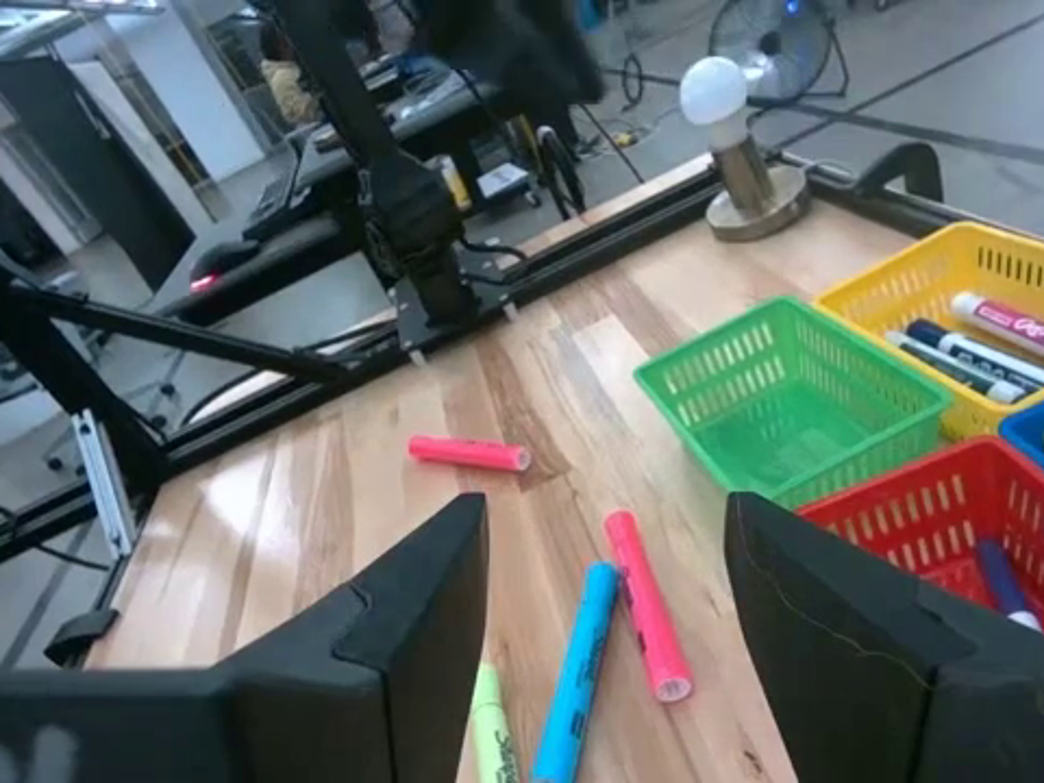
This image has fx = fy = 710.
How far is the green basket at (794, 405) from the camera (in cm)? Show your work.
Physical size ≈ 12.9 cm
Edge pixels: (697, 453), (888, 355)
Apparent size = √((888 − 697)² + (453 − 355)²) = 215 px
Distance = focal length × physical size / apparent size = 710 × 12.9 / 215 = 42.6 cm
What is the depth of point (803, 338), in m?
0.443
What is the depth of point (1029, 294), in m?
0.405
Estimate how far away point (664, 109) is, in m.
3.705
